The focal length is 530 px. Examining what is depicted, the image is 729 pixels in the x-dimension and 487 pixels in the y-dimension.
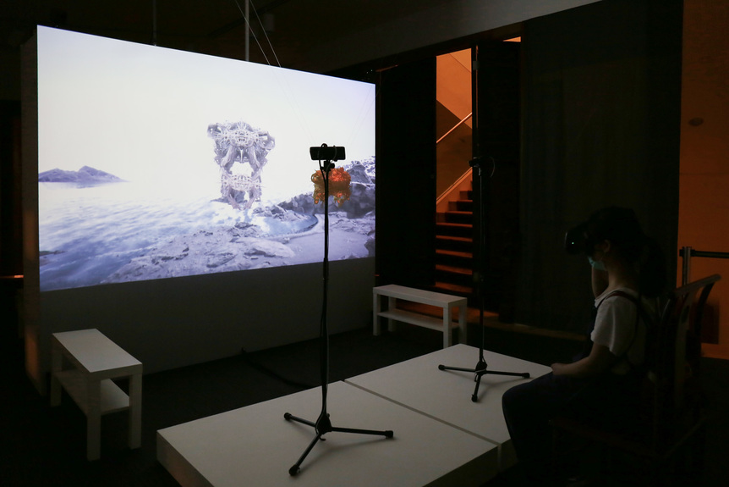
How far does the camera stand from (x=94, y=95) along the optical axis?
3.07 meters

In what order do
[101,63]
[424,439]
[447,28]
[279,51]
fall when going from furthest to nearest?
[279,51] > [447,28] > [101,63] > [424,439]

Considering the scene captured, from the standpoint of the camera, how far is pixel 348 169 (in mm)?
4480

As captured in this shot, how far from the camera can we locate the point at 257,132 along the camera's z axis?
3.80m

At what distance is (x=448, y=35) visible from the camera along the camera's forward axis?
16.0 ft

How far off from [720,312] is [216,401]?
11.1 feet

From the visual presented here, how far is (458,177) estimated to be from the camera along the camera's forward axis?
7098mm

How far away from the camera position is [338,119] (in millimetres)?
4355

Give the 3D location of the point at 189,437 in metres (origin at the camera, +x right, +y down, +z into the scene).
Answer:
(-0.71, 0.78, 2.13)

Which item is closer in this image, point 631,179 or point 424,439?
point 424,439

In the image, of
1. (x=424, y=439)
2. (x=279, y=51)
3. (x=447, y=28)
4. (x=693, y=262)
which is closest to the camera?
(x=424, y=439)

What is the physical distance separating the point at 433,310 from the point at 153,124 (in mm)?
3216

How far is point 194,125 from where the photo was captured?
11.5ft

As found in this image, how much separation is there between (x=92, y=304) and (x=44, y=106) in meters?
1.16

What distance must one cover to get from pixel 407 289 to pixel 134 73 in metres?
2.62

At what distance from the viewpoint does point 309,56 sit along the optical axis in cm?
656

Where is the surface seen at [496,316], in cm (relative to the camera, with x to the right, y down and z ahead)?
(128, 70, 510)

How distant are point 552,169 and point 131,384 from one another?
349 cm

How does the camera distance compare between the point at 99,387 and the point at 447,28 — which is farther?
the point at 447,28

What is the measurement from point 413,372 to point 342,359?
1039 millimetres

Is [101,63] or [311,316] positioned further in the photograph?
[311,316]

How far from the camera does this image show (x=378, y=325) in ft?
14.8

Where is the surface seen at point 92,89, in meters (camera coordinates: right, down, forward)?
(-1.58, -0.89, 3.06)
